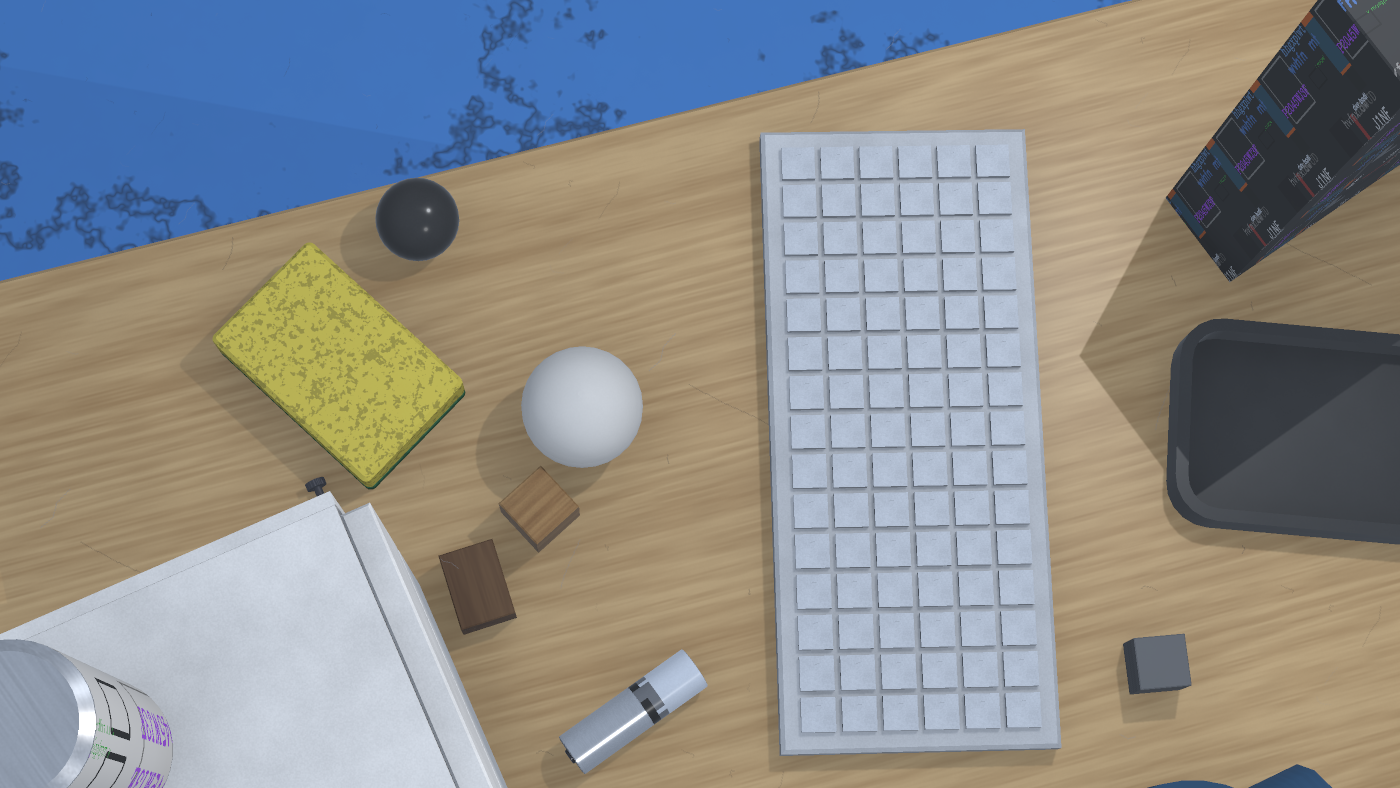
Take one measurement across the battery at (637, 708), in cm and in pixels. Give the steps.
Actual size ~ 7.1 cm
Edges: (569, 757), (696, 666)
Size in pixels = sqrt((696 - 569)**2 + (757 - 666)**2) = 156 px
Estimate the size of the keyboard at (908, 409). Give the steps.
Actual size ~ 30.1 cm
Edges: (899, 131), (920, 752)
Size in pixels = sqrt((920 - 899)**2 + (752 - 131)**2) = 621 px
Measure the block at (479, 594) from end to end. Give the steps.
Actual size ~ 3.9 cm
Edges: (465, 547), (489, 626)
Size in pixels = sqrt((489 - 465)**2 + (626 - 547)**2) = 83 px
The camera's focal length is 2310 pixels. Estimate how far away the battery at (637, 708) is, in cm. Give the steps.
Distance = focal length * actual size / size in pixels = 2310 * 7.1 / 156 = 105.1 cm
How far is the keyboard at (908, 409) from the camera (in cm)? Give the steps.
Distance = focal length * actual size / size in pixels = 2310 * 30.1 / 621 = 112.0 cm
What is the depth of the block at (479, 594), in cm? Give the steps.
Distance = focal length * actual size / size in pixels = 2310 * 3.9 / 83 = 108.5 cm
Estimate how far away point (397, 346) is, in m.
1.084
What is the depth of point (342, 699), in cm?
83.7
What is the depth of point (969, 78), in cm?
115.0
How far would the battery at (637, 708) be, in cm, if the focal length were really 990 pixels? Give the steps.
Distance = focal length * actual size / size in pixels = 990 * 7.1 / 156 = 45.1 cm
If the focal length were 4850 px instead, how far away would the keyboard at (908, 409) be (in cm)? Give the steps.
Distance = focal length * actual size / size in pixels = 4850 * 30.1 / 621 = 235.1 cm
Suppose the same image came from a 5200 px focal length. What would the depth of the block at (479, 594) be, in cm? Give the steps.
Distance = focal length * actual size / size in pixels = 5200 * 3.9 / 83 = 244.3 cm
